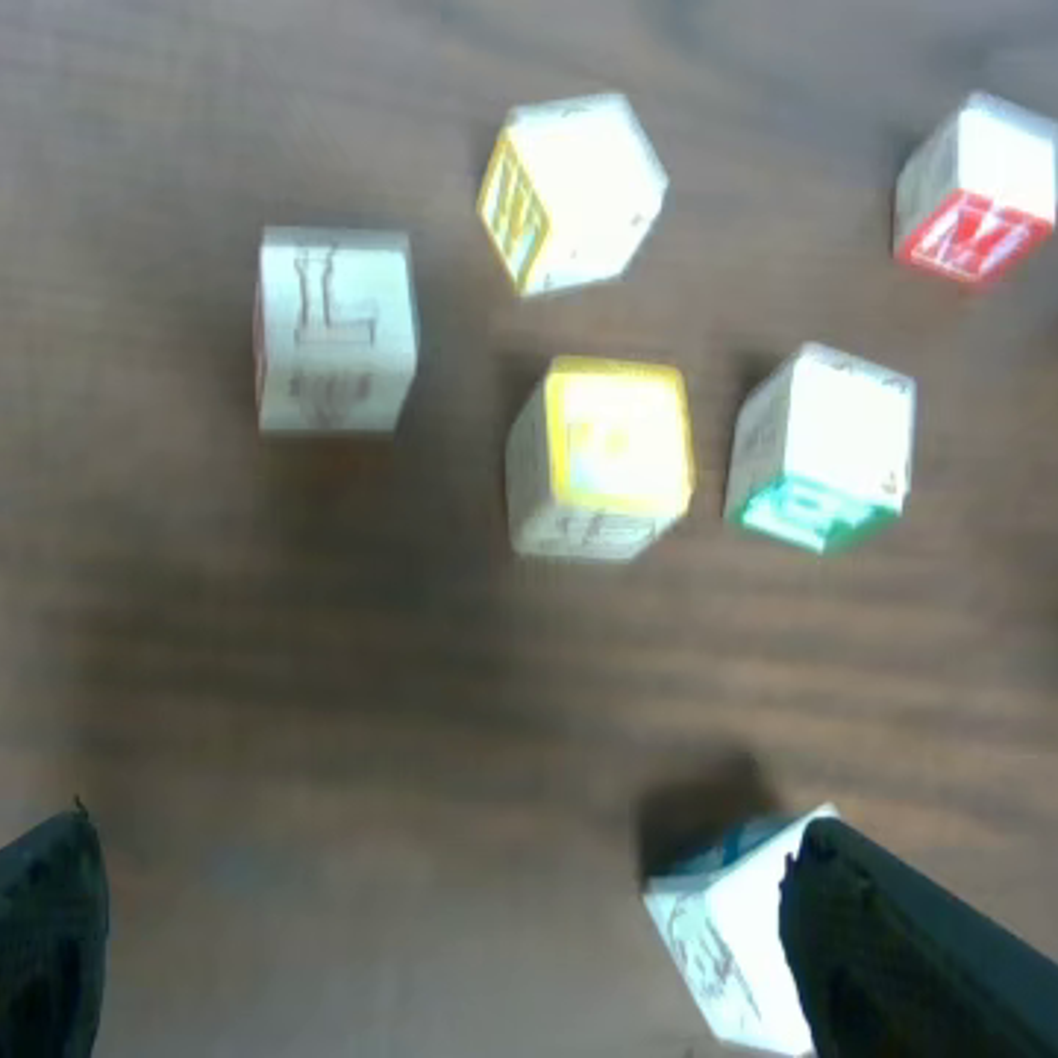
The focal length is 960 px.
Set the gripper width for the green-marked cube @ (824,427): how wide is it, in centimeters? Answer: 4.3 centimeters
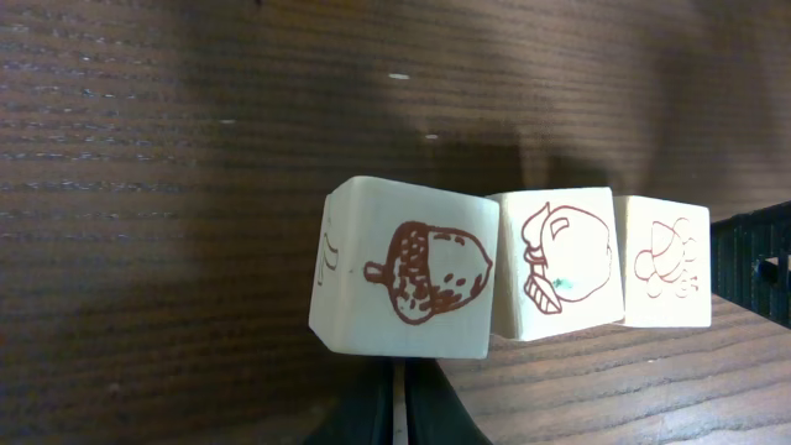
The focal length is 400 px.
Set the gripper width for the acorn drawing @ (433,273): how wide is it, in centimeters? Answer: 1.9 centimeters
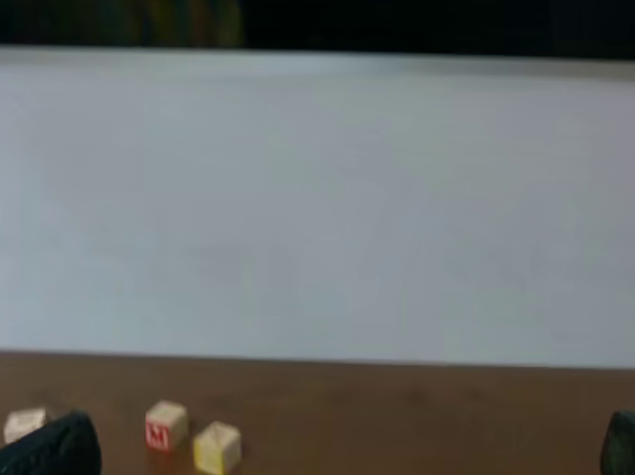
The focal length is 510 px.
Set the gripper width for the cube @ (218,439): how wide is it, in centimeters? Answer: 4.4 centimeters
